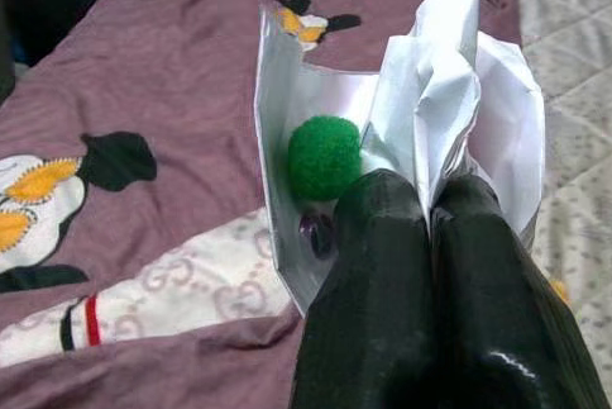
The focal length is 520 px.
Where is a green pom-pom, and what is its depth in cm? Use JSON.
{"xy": [324, 146], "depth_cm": 10.2}
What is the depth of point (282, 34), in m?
0.101
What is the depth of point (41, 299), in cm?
41.5
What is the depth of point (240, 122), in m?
0.572
